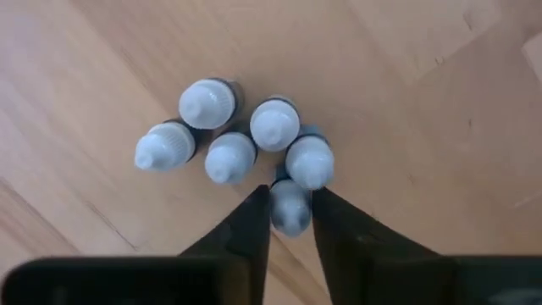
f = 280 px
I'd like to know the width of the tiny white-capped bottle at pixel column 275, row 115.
0.019 metres
